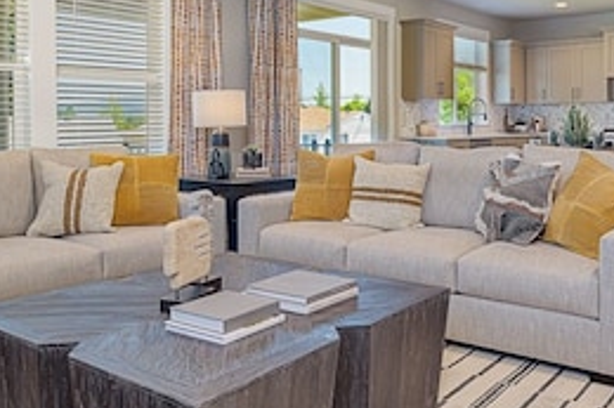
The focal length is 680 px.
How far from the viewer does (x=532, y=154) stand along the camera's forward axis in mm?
3638

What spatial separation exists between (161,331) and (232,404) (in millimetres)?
465

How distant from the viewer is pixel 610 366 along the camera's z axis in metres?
2.80

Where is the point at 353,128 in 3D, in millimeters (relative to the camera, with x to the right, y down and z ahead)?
(509, -837, 7295)

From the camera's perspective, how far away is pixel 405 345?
2406 mm

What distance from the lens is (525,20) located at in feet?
32.5

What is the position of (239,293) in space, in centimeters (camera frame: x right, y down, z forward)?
(-21, 28, 228)

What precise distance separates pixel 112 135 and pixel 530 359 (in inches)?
126

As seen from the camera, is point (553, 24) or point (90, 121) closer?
point (90, 121)

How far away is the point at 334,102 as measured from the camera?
23.0ft

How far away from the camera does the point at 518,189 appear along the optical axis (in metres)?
3.37

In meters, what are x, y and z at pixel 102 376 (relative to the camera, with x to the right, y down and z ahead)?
(-0.51, 0.43, 1.85)

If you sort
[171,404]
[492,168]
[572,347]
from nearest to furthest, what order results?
1. [171,404]
2. [572,347]
3. [492,168]

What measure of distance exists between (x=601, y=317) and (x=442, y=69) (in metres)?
5.46

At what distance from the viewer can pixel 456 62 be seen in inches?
356

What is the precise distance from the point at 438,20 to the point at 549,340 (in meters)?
5.81

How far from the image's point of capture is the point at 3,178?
149 inches

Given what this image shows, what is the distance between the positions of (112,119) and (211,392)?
3.57 metres

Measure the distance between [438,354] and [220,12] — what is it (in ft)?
12.0

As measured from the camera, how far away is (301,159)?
413cm

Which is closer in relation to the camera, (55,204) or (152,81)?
(55,204)

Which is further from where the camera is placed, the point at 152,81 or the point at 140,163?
the point at 152,81

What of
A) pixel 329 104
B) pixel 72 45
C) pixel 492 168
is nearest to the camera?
pixel 492 168
